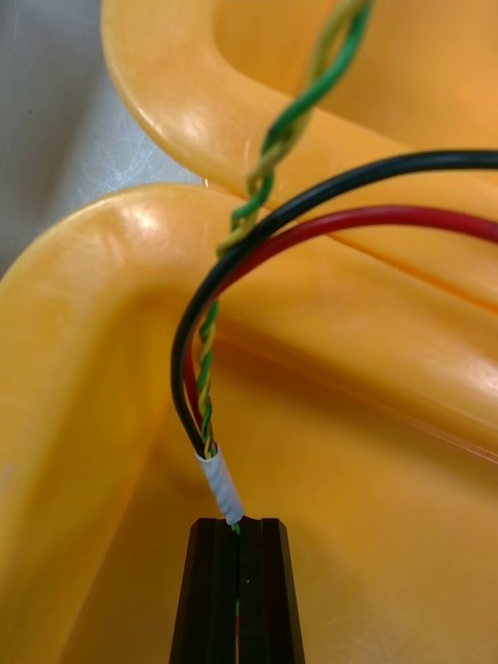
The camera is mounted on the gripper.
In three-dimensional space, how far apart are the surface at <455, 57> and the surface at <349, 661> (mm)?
About 176 mm.
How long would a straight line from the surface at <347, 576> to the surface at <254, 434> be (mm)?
About 48 mm.
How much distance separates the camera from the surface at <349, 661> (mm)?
About 114 mm.
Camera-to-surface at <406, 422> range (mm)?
About 116 mm.
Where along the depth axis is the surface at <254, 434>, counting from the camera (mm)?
About 117 mm.
